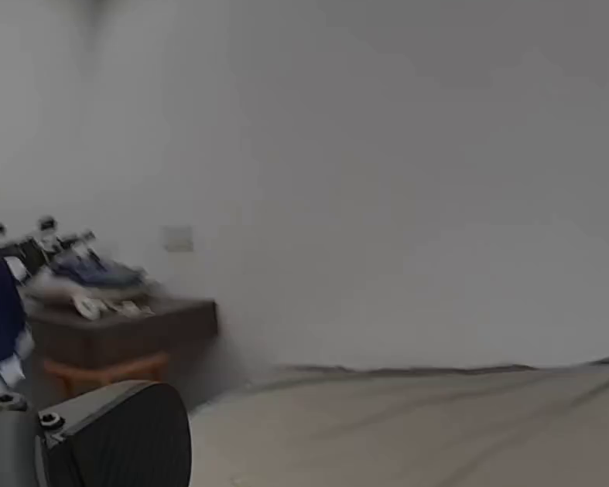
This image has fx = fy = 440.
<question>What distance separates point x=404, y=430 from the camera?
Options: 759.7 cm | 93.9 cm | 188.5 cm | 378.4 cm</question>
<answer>93.9 cm</answer>
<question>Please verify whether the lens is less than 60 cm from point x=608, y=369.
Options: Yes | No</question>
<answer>No</answer>
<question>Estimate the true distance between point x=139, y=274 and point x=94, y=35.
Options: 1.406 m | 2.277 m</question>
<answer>1.406 m</answer>
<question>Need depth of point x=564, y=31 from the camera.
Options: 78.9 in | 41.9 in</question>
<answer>41.9 in</answer>
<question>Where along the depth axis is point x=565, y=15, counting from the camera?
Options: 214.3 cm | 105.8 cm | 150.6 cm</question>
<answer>105.8 cm</answer>
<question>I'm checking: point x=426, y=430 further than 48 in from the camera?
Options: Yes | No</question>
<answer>No</answer>
